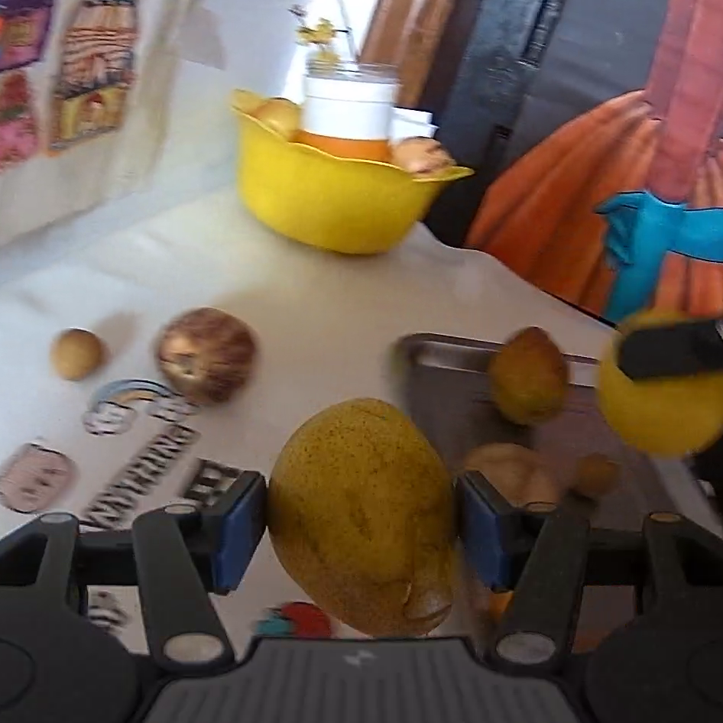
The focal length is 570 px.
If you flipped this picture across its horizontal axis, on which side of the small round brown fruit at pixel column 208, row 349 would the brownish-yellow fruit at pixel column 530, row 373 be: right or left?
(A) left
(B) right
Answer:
(B) right
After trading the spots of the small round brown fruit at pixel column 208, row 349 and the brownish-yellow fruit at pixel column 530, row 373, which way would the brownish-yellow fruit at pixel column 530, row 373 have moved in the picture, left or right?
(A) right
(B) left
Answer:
(B) left
